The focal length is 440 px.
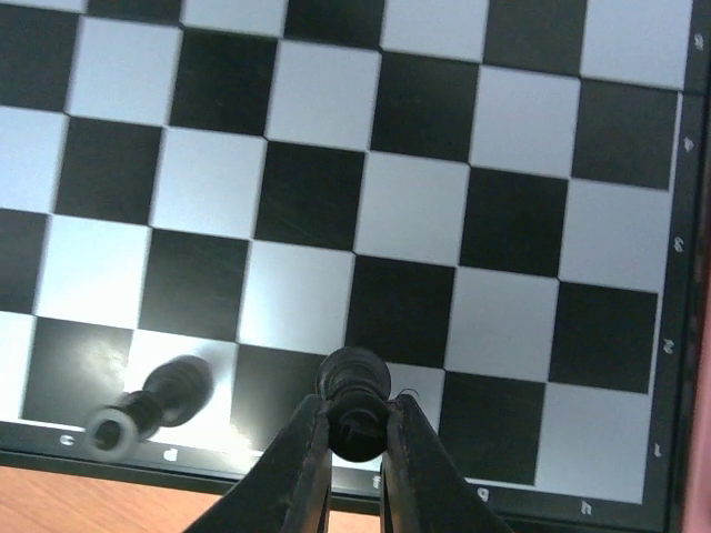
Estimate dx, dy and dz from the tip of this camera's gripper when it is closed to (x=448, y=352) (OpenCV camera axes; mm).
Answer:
(27, -8, 36)

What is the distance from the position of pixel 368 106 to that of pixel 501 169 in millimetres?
46

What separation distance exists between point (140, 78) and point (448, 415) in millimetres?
141

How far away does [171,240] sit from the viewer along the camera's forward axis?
5.23 inches

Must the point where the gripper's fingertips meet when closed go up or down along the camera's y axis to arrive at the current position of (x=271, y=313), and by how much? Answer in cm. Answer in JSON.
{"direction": "up", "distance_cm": 1.9}

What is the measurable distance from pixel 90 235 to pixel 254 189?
5.3 centimetres

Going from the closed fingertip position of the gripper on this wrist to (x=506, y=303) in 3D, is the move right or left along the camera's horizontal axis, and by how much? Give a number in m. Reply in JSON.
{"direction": "right", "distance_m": 0.045}

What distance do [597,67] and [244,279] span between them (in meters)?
0.128

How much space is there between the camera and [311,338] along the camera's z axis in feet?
0.432

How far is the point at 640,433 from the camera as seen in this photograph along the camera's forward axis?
131mm

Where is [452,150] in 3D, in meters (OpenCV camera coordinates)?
(0.030, -0.036, 0.134)

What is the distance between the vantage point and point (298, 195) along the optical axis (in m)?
0.133

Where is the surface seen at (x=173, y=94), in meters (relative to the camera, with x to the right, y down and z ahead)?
(-0.057, -0.053, 0.135)

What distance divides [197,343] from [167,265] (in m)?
0.025

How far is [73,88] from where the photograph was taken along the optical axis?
0.444 ft

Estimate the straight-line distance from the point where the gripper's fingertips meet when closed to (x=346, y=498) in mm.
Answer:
51

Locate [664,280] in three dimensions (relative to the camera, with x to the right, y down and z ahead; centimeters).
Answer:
(9.5, 0.5, 13.3)

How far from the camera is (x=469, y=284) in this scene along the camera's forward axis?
0.435 ft

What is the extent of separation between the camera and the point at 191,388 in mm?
123

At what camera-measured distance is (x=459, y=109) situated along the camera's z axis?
0.442 feet

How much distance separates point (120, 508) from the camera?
146 mm

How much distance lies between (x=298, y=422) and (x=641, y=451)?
11.5 centimetres
